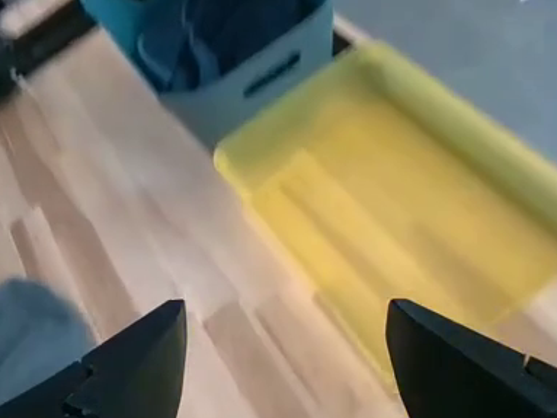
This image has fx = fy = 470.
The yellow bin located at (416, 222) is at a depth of 41.5cm.
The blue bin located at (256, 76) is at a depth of 40.2cm.
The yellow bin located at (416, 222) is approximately 20.3cm in width.
